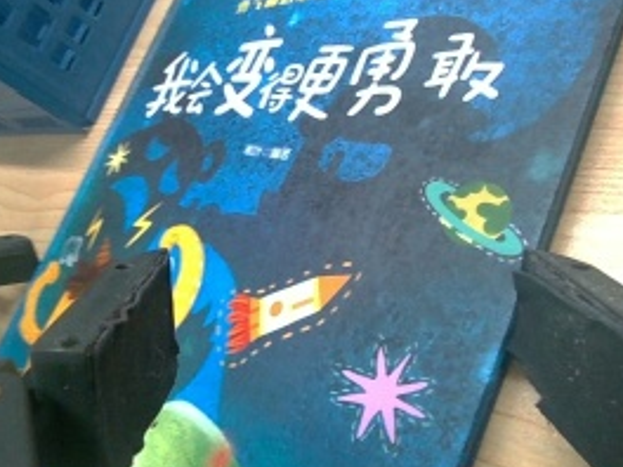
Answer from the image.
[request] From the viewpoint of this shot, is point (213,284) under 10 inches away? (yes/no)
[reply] yes
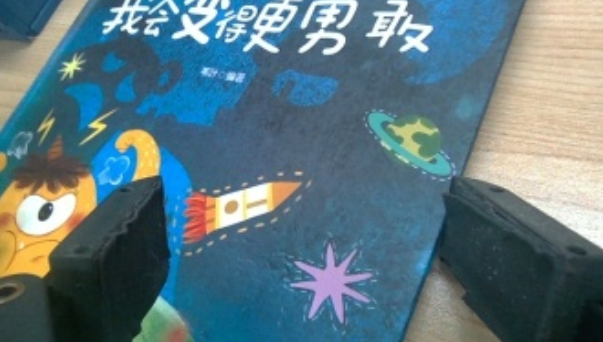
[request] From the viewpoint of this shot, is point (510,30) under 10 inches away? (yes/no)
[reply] yes
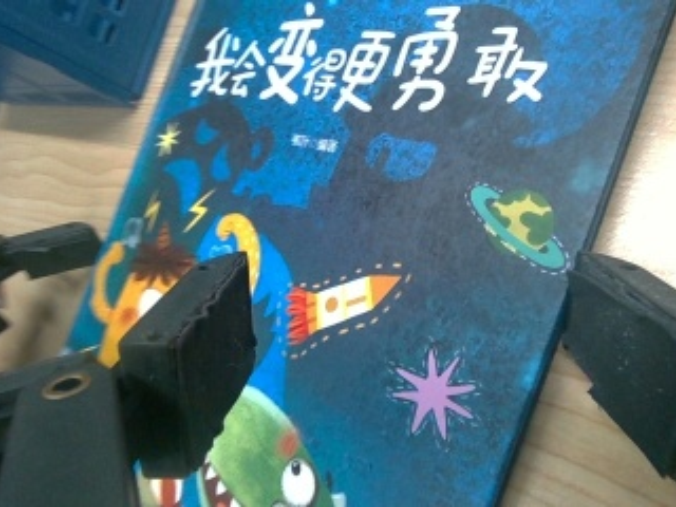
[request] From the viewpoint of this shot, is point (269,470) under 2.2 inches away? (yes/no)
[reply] no
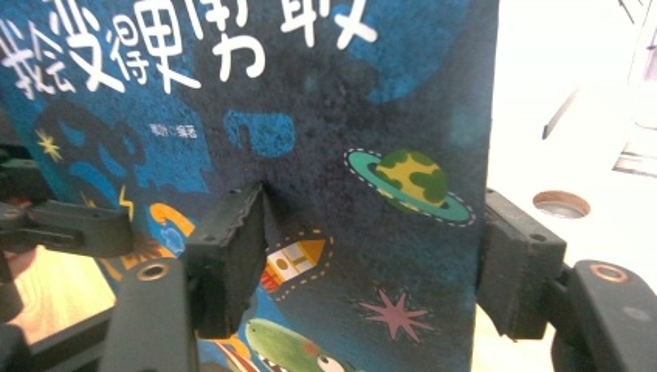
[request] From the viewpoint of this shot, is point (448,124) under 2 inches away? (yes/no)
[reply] no
